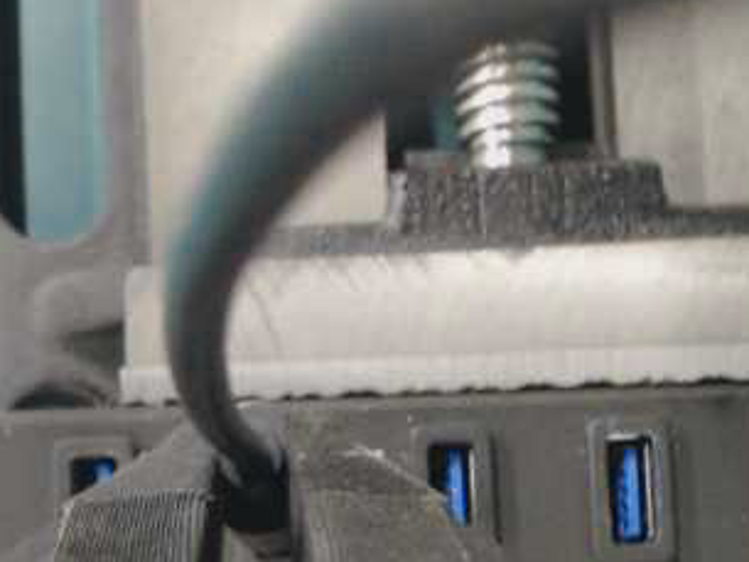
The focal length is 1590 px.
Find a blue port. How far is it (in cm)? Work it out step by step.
Position in the image: (632, 450)
Edge pixels: (628, 437), (633, 543)
Apparent size = √((633 - 628)² + (543 - 437)²) = 106 px
True size ≈ 1.3 cm
Depth = focal length · true size / apparent size = 1590 · 1.3 / 106 = 19.5 cm
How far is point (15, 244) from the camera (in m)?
0.24
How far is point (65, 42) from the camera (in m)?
0.25
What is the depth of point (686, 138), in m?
0.22
